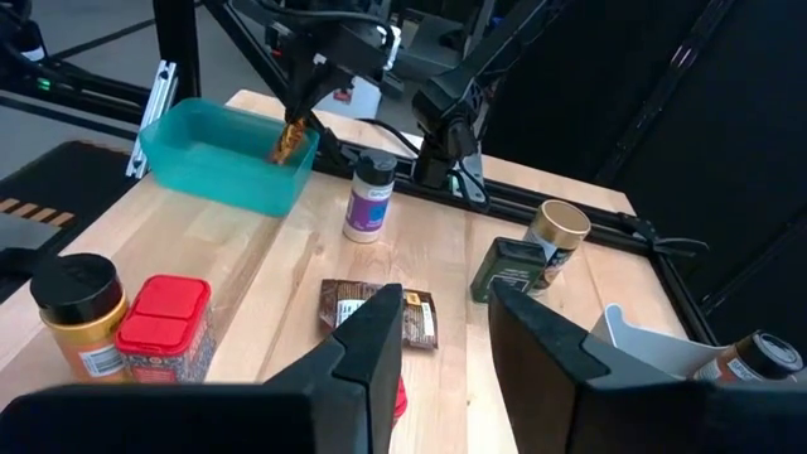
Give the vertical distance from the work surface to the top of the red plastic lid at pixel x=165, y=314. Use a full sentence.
The top of the red plastic lid at pixel x=165, y=314 is 8.3 cm above the work surface.
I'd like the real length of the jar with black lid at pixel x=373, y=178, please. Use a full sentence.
Tip to tip, the jar with black lid at pixel x=373, y=178 measures about 11.7 cm.
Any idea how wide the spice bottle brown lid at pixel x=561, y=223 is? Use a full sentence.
Side to side, the width of the spice bottle brown lid at pixel x=561, y=223 is about 5.4 cm.
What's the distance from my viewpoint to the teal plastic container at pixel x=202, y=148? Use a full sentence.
The camera is separated from the teal plastic container at pixel x=202, y=148 by 55.8 cm.
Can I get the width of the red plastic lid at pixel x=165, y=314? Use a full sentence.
The real-world width of the red plastic lid at pixel x=165, y=314 is close to 5.0 cm.
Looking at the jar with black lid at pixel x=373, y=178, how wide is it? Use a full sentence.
The jar with black lid at pixel x=373, y=178 has a width of 4.3 cm.
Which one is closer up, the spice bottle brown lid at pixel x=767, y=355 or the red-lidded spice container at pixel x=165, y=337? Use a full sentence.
Comparing the spice bottle brown lid at pixel x=767, y=355 and the red-lidded spice container at pixel x=165, y=337, the smaller distance from the camera belongs to the red-lidded spice container.
